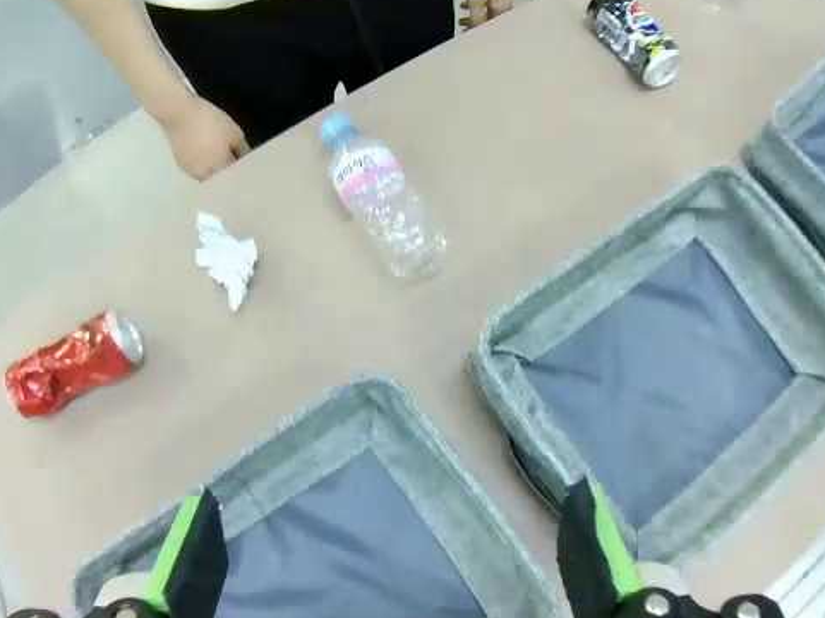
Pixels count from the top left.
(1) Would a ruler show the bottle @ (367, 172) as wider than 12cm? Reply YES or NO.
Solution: NO
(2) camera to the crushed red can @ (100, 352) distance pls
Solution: 48.5cm
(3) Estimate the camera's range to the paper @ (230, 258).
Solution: 51.6cm
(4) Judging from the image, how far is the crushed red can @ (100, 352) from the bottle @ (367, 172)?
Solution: 26.5cm
